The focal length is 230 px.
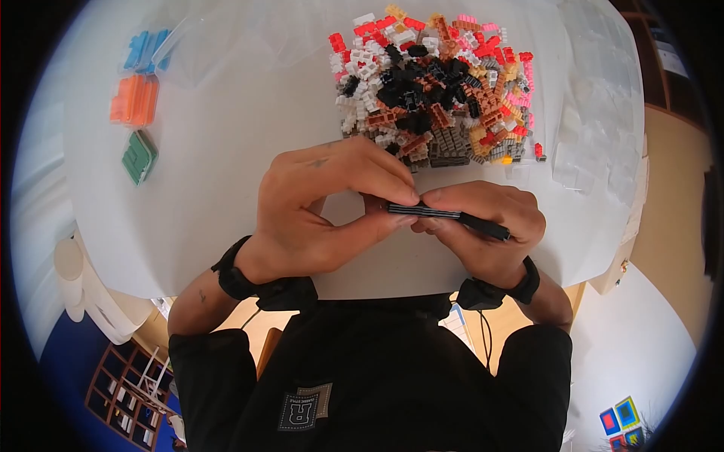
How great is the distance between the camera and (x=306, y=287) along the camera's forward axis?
0.646 feet

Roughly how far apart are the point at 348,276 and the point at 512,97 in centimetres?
23.0

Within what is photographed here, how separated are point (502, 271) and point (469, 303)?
80mm

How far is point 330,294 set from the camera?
23.2 centimetres

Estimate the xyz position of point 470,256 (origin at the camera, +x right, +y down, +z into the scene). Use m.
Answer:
(0.072, 0.022, 0.147)

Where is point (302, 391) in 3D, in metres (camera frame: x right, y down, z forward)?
(-0.072, 0.190, 0.204)

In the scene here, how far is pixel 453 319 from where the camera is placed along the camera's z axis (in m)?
1.358

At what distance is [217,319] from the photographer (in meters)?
0.205

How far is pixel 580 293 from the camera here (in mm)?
1437

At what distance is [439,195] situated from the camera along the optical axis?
0.411 feet

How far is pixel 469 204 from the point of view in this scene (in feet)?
0.393

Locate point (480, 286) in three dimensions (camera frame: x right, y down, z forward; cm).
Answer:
(12.1, 6.5, 21.6)

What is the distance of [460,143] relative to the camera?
0.170 metres

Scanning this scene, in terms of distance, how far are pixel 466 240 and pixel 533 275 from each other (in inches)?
4.59

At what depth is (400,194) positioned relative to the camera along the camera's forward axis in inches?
4.70
